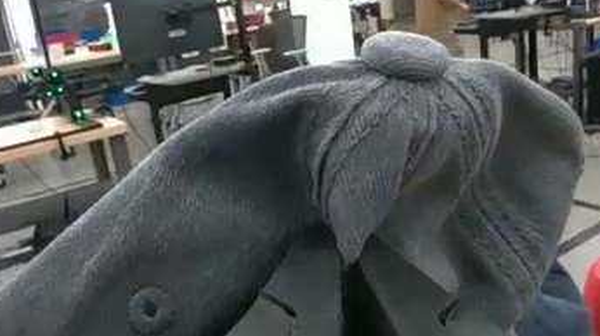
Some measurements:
Range to the soft grey cloth cap? (Unit: inches) Spell it out.
Four inches

distance from camera to the top button? (Unit: inches) Spell it out.
Four inches

